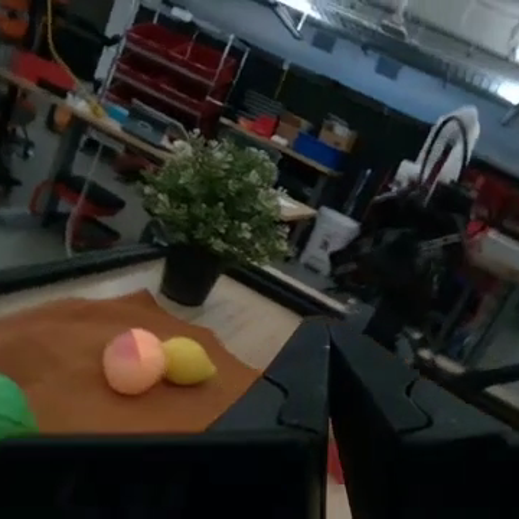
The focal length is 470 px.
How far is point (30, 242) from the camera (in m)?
2.665
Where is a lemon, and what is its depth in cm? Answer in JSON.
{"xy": [189, 366], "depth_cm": 43.3}
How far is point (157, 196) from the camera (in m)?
0.561
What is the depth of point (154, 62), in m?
5.000
